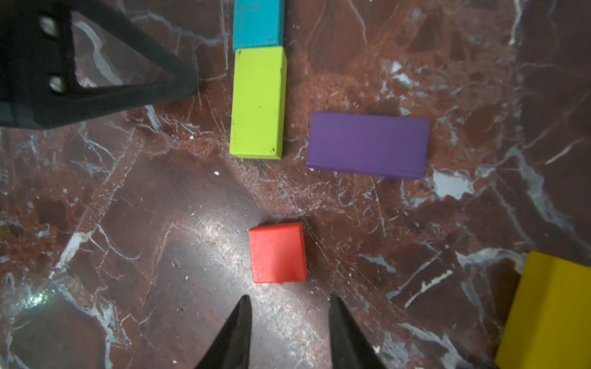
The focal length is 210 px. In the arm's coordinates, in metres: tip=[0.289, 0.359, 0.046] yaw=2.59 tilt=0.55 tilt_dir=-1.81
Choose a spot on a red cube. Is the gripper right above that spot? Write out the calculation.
Red cube: at (278, 252)
Where the gripper would land: (296, 284)
Error right in the image ≈ -0.010 m
Error up in the image ≈ 0.016 m
Image right, in the arm's axes = (cos(yaw), sin(yaw)) = (cos(2.59), sin(2.59)) = (-0.852, 0.524)
Image up, in the arm's axes = (-sin(yaw), cos(yaw)) = (-0.524, -0.852)
Move = error right × image right + error up × image up = -0.010 × (-0.852, 0.524) + 0.016 × (-0.524, -0.852) = (0.000, -0.019) m
Target = tip + move = (0.289, 0.359) + (0.000, -0.019) = (0.289, 0.340) m
Distance to move = √(0.000² + (-0.019)²) = 0.019 m
Lined up (within 0.02 m)? 0.019 < 0.02, so yes
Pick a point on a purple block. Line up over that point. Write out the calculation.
Purple block: at (372, 145)
Where the gripper would land: (296, 284)
Error right in the image ≈ 0.041 m
Error up in the image ≈ 0.071 m
Image right, in the arm's axes = (cos(yaw), sin(yaw)) = (cos(2.59), sin(2.59)) = (-0.852, 0.524)
Image up, in the arm's axes = (-sin(yaw), cos(yaw)) = (-0.524, -0.852)
Move = error right × image right + error up × image up = 0.041 × (-0.852, 0.524) + 0.071 × (-0.524, -0.852) = (-0.072, -0.039) m
Target = tip + move = (0.289, 0.359) + (-0.072, -0.039) = (0.217, 0.320) m
Distance to move = √((-0.072)² + (-0.039)²) = 0.082 m
Lined up before the move (within 0.02 m)? 0.082 ≥ 0.02, so no
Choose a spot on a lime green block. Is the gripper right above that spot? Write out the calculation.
Lime green block: at (261, 63)
Where the gripper would land: (296, 284)
Error right in the image ≈ -0.020 m
Error up in the image ≈ 0.119 m
Image right, in the arm's axes = (cos(yaw), sin(yaw)) = (cos(2.59), sin(2.59)) = (-0.852, 0.524)
Image up, in the arm's axes = (-sin(yaw), cos(yaw)) = (-0.524, -0.852)
Move = error right × image right + error up × image up = -0.020 × (-0.852, 0.524) + 0.119 × (-0.524, -0.852) = (-0.045, -0.112) m
Target = tip + move = (0.289, 0.359) + (-0.045, -0.112) = (0.244, 0.247) m
Distance to move = √((-0.045)² + (-0.112)²) = 0.121 m
Lined up (within 0.02 m)? 0.121 ≥ 0.02, so no
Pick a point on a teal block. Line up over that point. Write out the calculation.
Teal block: at (259, 16)
Where the gripper would land: (296, 284)
Error right in the image ≈ -0.021 m
Error up in the image ≈ 0.145 m
Image right, in the arm's axes = (cos(yaw), sin(yaw)) = (cos(2.59), sin(2.59)) = (-0.852, 0.524)
Image up, in the arm's axes = (-sin(yaw), cos(yaw)) = (-0.524, -0.852)
Move = error right × image right + error up × image up = -0.021 × (-0.852, 0.524) + 0.145 × (-0.524, -0.852) = (-0.058, -0.135) m
Target = tip + move = (0.289, 0.359) + (-0.058, -0.135) = (0.231, 0.224) m
Distance to move = √((-0.058)² + (-0.135)²) = 0.147 m
Lined up before the move (within 0.02 m)? 0.147 ≥ 0.02, so no
